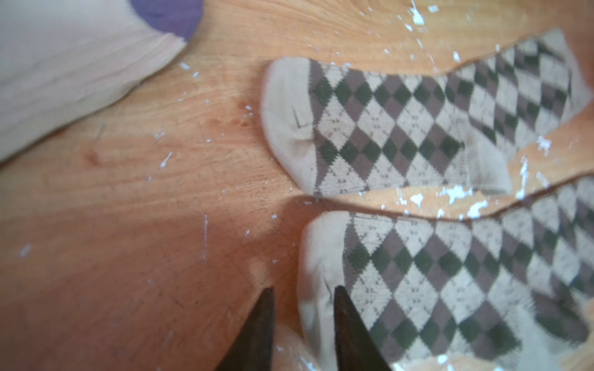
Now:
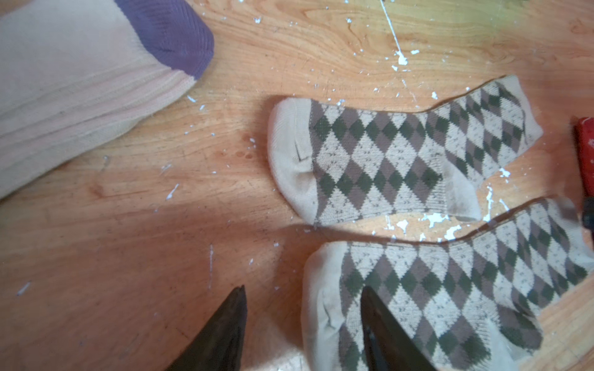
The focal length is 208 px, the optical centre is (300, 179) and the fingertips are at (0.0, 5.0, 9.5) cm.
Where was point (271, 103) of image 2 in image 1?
[266, 65]
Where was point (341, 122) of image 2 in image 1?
[345, 86]
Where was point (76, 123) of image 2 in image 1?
[68, 88]
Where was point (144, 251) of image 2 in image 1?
[138, 218]
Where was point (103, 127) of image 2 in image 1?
[94, 92]
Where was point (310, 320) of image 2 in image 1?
[307, 295]
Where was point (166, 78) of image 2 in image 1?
[156, 41]
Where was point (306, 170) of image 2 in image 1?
[305, 138]
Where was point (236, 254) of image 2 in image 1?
[231, 224]
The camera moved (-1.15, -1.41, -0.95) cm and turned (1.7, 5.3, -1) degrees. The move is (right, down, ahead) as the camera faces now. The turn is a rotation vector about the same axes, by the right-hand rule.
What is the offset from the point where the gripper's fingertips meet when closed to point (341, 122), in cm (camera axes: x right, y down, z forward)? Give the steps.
Same point in image 1: (345, 86)
Lens distortion: small
Corrected for the turn = (345, 86) rotated by (-1.7, -5.3, 1) degrees = (326, 95)
Disparity in y = 95 - 122 = -27 px
Pixels from centre = 95 - 179 = -84 px
Depth = (focal length * move down - pixels from centre * move ahead) / disparity = (208 * (-1.41) - (-84) * (-0.95)) / (-27) = (-293.28 - 79.8) / (-27) = -373.08 / (-27) = 13.8 cm
Right of the camera ~ 2.8 cm
Down from the camera ~ -3.5 cm
Offset = (right, down, depth) - fingertips = (2.8, -3.5, 13.8) - (0.0, 5.0, 9.5) = (2.8, -8.5, 4.3) cm
Between the fingers? no
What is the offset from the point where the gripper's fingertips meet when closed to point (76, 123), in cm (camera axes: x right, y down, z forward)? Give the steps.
Same point in image 1: (68, 88)
Lens distortion: small
Corrected for the turn = (68, 88) rotated by (-1.7, -5.3, 1) degrees = (25, 80)
Disparity in x = 25 - 76 = -51 px
Pixels from centre = 25 - 300 = -275 px
Depth = (focal length * move right - pixels from centre * move ahead) / disparity = (208 * (-1.15) - (-275) * (-0.95)) / (-51) = (-239.2 - 261.25) / (-51) = -500.45 / (-51) = 9.8 cm
Right of the camera = (x - centre x) * depth / focal length = (76 - 300) * 9.8 / 208 = -10.6 cm
Down from the camera = (y - centre y) * depth / focal length = (123 - 179) * 9.8 / 208 = -2.6 cm
Offset = (right, down, depth) - fingertips = (-10.6, -2.6, 9.8) - (0.0, 5.0, 9.5) = (-10.6, -7.6, 0.3) cm
Between the fingers? no
